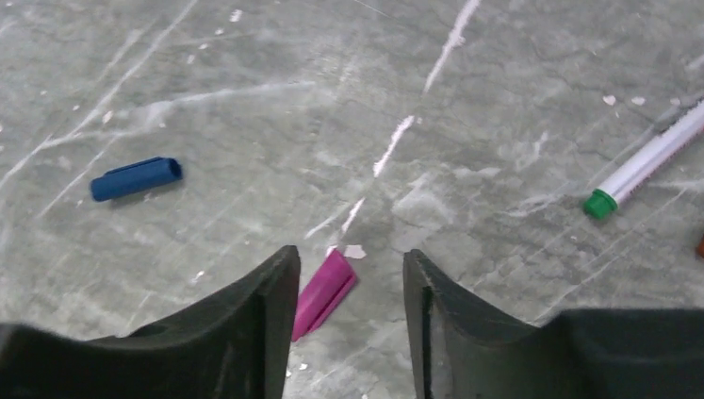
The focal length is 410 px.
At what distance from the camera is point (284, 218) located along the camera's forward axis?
0.605 ft

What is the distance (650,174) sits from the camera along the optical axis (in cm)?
14.8

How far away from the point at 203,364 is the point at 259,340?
0.105 ft

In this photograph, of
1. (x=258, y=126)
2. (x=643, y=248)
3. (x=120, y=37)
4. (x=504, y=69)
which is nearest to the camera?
(x=643, y=248)

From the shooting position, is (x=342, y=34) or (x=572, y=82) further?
(x=342, y=34)

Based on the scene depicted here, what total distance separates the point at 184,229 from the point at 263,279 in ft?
0.323

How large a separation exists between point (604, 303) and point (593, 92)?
0.278ft

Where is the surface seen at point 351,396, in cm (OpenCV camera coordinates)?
(0.0, 8.2, 16.8)

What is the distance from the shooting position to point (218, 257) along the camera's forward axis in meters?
0.189

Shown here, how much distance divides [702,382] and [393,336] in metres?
0.144

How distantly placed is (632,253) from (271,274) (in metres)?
0.137

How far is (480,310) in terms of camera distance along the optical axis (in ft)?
0.279

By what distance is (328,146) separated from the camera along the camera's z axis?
7.27 inches

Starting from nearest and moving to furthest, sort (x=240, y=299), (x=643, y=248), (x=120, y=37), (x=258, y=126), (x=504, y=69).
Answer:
(x=240, y=299) → (x=643, y=248) → (x=504, y=69) → (x=258, y=126) → (x=120, y=37)

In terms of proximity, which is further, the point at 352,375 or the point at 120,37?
the point at 120,37

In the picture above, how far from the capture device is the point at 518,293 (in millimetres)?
160

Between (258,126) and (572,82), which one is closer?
(572,82)

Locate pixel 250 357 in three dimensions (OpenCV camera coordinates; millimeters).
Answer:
(-22, 34, 87)

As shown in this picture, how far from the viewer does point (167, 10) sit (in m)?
0.212

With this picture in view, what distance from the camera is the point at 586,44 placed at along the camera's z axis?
0.167m

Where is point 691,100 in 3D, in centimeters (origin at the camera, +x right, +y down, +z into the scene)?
(13.4, -3.9, 15.6)

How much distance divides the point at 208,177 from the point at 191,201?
0.014 meters

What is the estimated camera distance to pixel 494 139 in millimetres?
170
